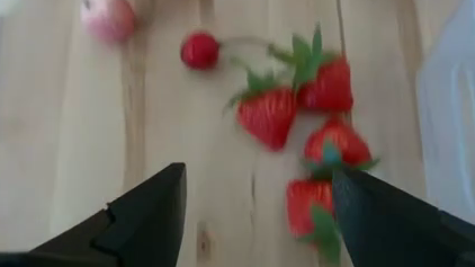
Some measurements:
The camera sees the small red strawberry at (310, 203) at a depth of 0.172 m.
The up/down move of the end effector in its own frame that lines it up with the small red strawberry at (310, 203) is 0.042 m down.
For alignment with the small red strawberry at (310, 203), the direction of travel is right.
